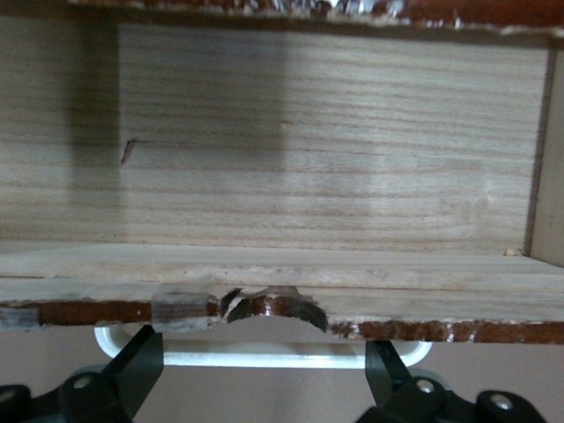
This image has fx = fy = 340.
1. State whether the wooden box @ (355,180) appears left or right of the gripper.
Right.
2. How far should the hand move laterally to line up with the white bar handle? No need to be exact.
Left 5 centimeters.
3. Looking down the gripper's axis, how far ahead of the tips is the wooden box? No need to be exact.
About 4 centimeters.
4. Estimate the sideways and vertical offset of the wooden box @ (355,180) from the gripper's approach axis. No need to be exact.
Right 5 centimeters, up 8 centimeters.
